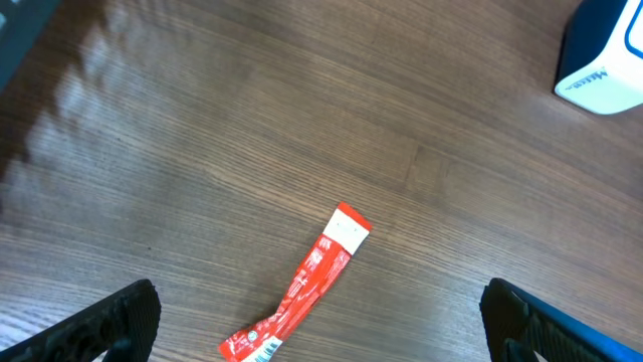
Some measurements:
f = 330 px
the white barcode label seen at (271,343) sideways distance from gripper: Left by 0.036 m.
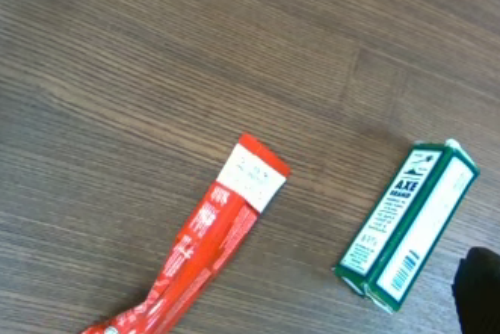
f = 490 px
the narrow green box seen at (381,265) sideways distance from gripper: Right by 0.087 m.
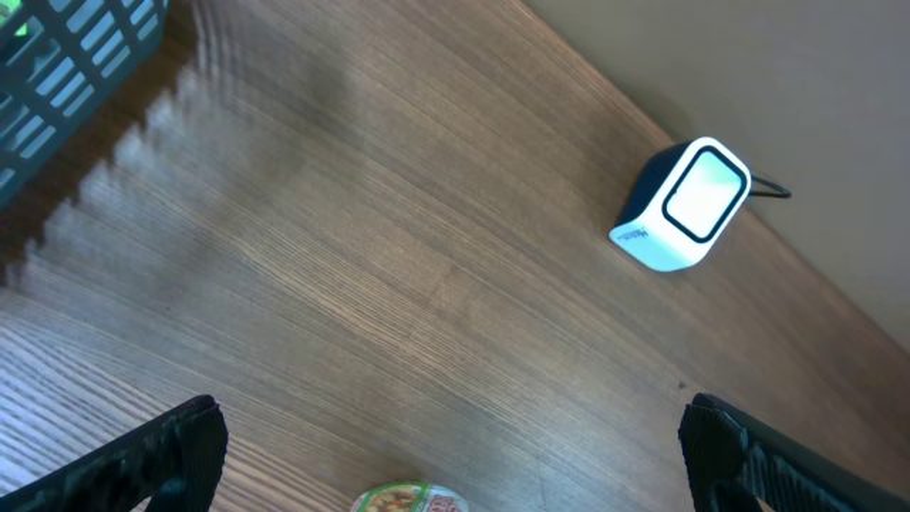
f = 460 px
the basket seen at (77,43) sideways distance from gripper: Left by 0.220 m.
